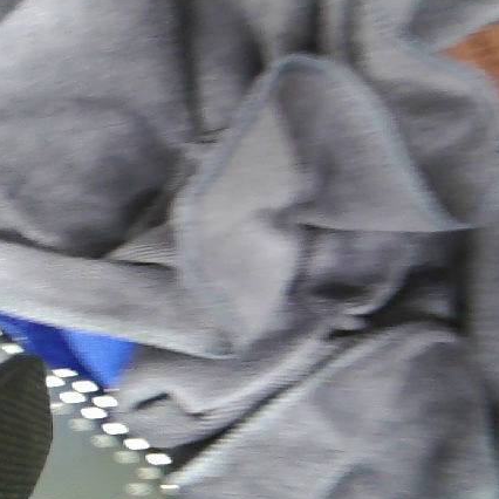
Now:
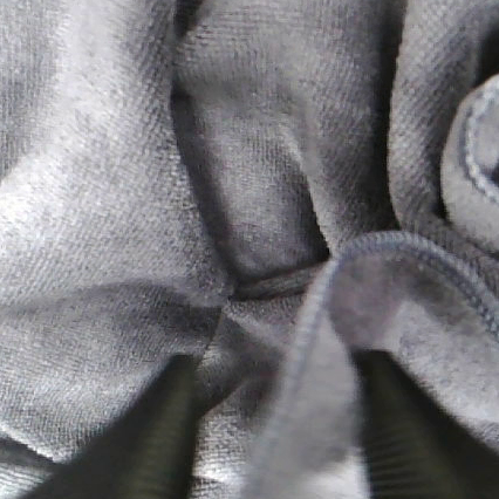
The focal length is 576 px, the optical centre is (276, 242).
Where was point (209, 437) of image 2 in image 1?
[166, 234]
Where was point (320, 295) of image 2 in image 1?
[264, 72]
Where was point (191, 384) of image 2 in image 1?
on the gripper
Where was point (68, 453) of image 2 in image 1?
[51, 238]
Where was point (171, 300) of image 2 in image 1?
[145, 130]
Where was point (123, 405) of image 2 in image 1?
[98, 212]
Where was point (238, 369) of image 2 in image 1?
hidden
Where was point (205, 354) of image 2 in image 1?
[168, 184]
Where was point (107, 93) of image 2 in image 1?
out of view
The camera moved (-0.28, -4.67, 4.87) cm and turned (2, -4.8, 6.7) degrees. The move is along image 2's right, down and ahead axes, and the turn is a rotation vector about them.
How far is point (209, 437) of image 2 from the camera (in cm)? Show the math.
In image 1: (166, 234)
Lens distortion: small
With the camera's turn undone = (166, 234) rotated by (-2, 4.8, -6.7) degrees = (216, 264)
Parallax in y = 264 - 437 = -173 px
Pixels from centre = 264 - 242 = 22 px
Depth = (focal length * move down - pixels from centre * move ahead) / parallax = (576 * (-4.67) - 22 * 4.87) / (-173) = (-2689.92 - 107.14) / (-173) = -2797.06 / (-173) = 16.2 cm
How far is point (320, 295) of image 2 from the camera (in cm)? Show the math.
In image 1: (264, 72)
Lens distortion: small
With the camera's turn undone = (264, 72) rotated by (-2, 4.8, -6.7) degrees = (294, 93)
Parallax in y = 93 - 295 = -202 px
Pixels from centre = 93 - 242 = -149 px
Depth = (focal length * move down - pixels from centre * move ahead) / parallax = (576 * (-4.67) - (-149) * 4.87) / (-202) = (-2689.92 - (-725.63)) / (-202) = -1964.29 / (-202) = 9.7 cm
